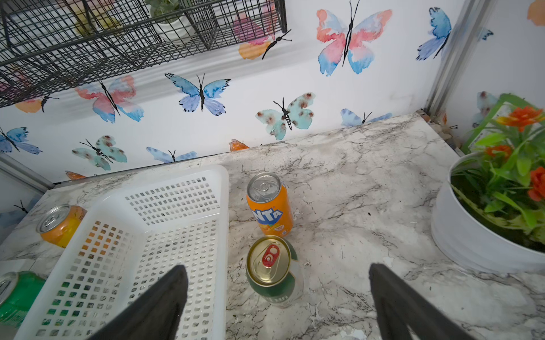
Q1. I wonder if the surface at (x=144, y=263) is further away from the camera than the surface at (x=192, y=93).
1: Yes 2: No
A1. 2

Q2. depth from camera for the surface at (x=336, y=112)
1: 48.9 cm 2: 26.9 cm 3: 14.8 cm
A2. 1

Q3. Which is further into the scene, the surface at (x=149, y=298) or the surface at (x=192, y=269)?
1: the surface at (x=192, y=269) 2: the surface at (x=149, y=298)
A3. 1

